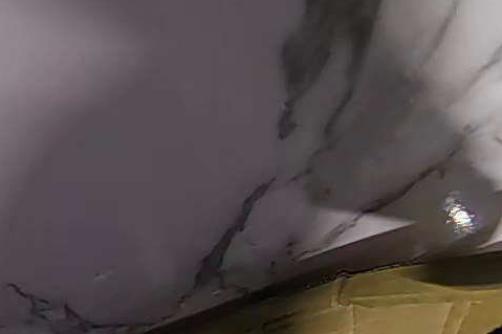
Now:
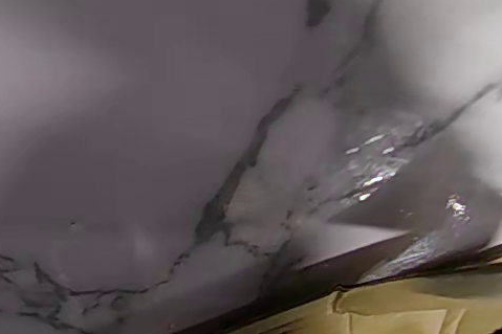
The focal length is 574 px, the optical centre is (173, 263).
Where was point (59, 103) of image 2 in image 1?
[92, 193]
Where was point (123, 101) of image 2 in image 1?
[139, 190]
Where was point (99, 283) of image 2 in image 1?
[115, 317]
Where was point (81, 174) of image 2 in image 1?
[105, 240]
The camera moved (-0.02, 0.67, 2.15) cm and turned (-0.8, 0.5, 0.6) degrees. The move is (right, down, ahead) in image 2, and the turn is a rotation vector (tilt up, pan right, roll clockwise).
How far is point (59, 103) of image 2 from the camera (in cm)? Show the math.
Same point in image 1: (92, 193)
Lens distortion: small
Without the rotation = (92, 193) rotated by (0.8, -0.5, -0.6) degrees = (86, 186)
Parallax in y = 186 − 103 = 83 px
Pixels from centre = 186 − 263 = -77 px
Depth = (focal length × move down − pixels from centre × move ahead) / parallax = (574 × 0.67 − (-77) × 2.15) / 83 = (384.58 − (-165.55)) / 83 = 550.13 / 83 = 6.6 cm
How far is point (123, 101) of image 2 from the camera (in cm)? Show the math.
Same point in image 1: (139, 190)
Lens distortion: small
Without the rotation = (139, 190) rotated by (0.8, -0.5, -0.6) degrees = (133, 182)
Parallax in y = 182 − 101 = 81 px
Pixels from centre = 182 − 263 = -81 px
Depth = (focal length × move down − pixels from centre × move ahead) / parallax = (574 × 0.67 − (-81) × 2.15) / 81 = (384.58 − (-174.15)) / 81 = 558.73 / 81 = 6.9 cm
